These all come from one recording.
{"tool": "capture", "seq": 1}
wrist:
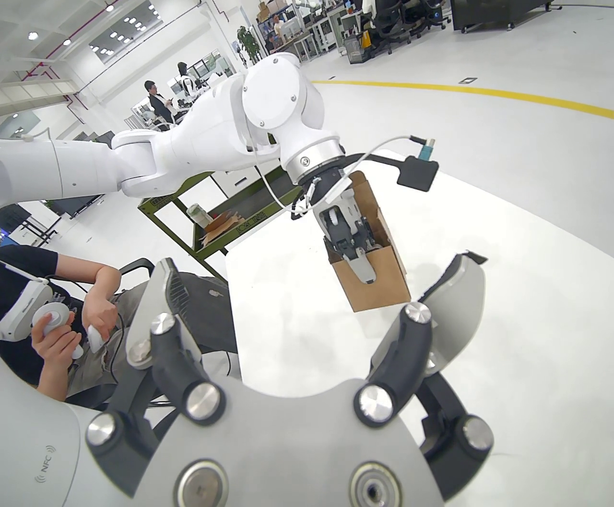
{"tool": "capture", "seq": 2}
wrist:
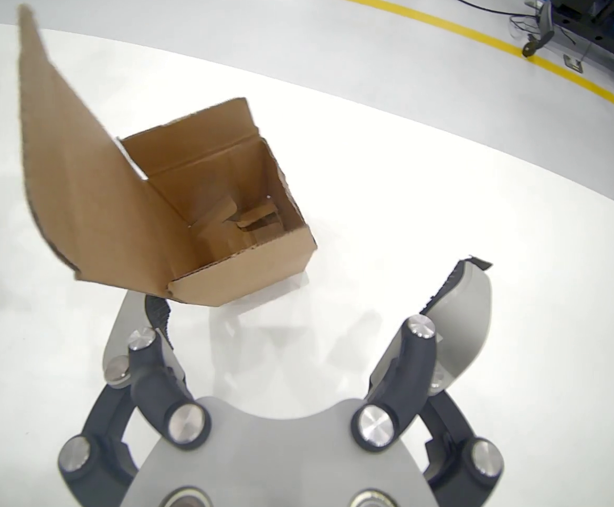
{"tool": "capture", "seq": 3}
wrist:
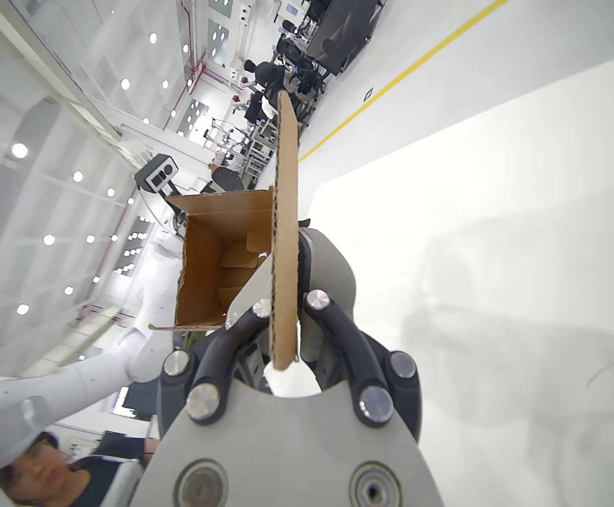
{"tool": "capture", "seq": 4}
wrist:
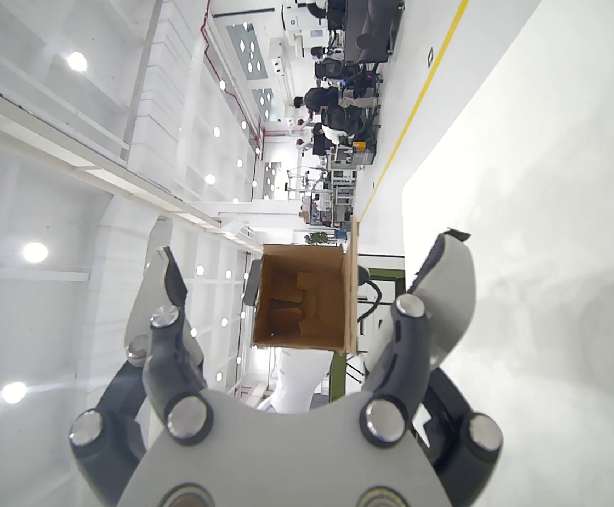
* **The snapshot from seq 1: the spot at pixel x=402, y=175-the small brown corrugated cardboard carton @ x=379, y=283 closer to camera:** spot at pixel x=402, y=175
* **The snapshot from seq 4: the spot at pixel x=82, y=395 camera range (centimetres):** 376.5
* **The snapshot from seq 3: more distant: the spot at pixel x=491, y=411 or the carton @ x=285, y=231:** spot at pixel x=491, y=411
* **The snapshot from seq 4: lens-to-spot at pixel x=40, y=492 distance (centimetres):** 298.2
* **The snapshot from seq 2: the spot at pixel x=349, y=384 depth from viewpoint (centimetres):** 19.8
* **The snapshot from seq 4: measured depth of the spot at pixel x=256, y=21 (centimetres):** 540.3
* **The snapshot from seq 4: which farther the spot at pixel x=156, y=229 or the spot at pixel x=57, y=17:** spot at pixel x=156, y=229
